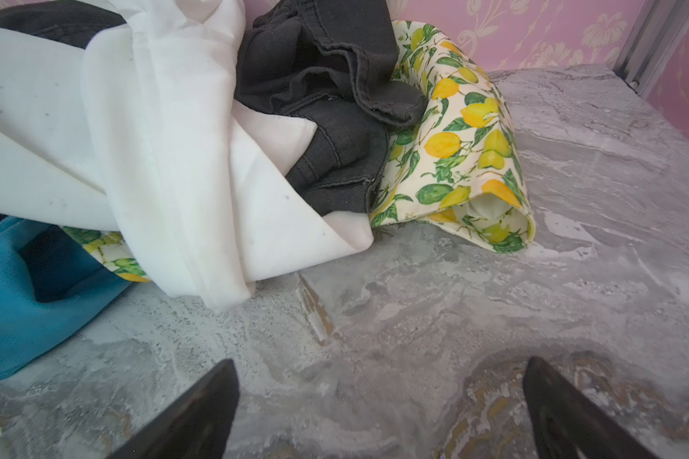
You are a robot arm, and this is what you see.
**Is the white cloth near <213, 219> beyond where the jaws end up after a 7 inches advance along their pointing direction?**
no

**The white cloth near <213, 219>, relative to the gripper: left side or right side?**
left

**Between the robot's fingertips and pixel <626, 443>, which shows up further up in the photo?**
the robot's fingertips

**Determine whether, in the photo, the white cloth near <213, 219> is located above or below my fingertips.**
above

